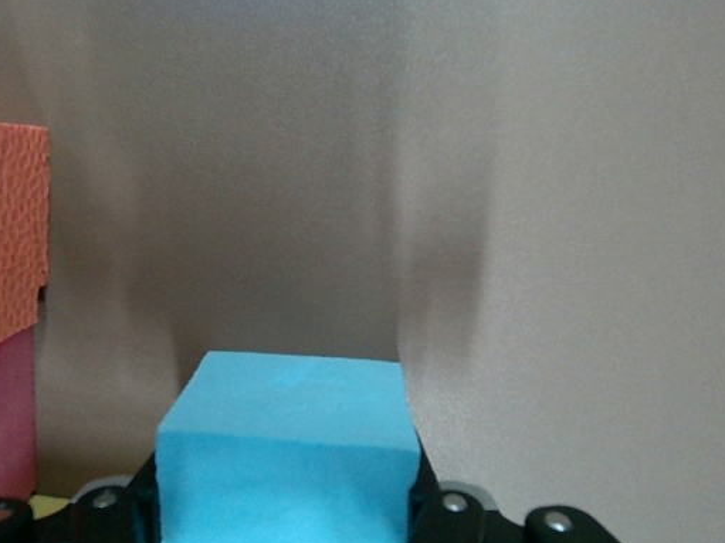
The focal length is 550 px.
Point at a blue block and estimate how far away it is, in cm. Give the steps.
Location: (288, 454)
Edge pixels: (158, 473), (414, 473)
Apparent span = 414 - 158 = 256 px
True span: about 5.6 cm
Depth = focal length * true span / apparent span = 550 * 5.6 / 256 = 12.0 cm
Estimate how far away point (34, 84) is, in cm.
16.0
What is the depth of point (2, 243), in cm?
14.6
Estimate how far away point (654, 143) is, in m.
0.161
